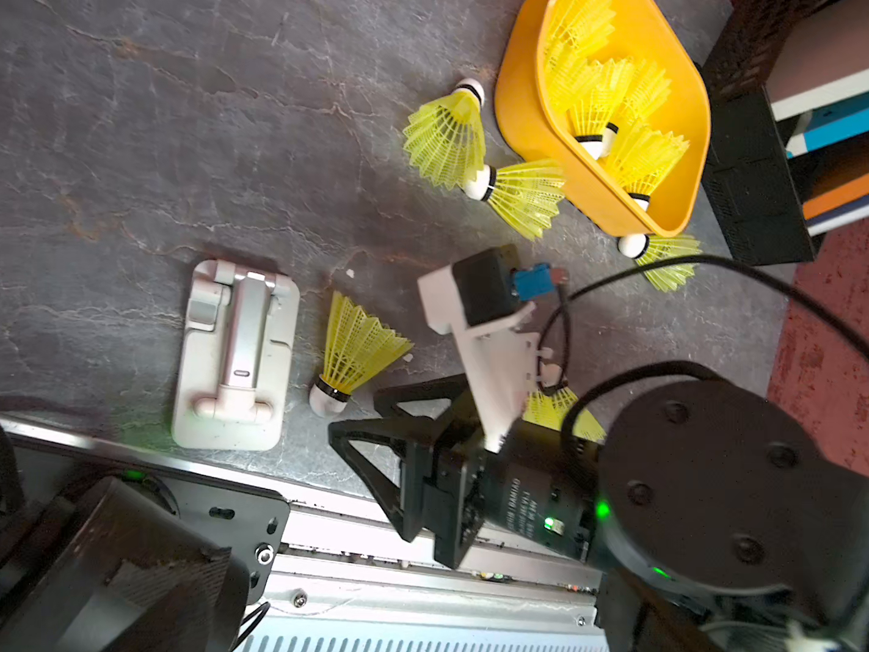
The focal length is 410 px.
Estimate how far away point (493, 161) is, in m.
0.373
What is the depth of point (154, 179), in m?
0.244
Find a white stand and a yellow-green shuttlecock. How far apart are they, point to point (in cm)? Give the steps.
White stand: pixel (243, 301), depth ≈ 25.0 cm
Yellow-green shuttlecock: pixel (519, 189), depth ≈ 34.1 cm
Difference in the image plane ≈ 21.7 cm
Depth difference = 34.1 - 25.0 = 9.1 cm
Distance = √(difference in the image plane² + depth difference²) = √(21.7² + 9.1²) = 23.5 cm
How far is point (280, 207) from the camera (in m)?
0.282
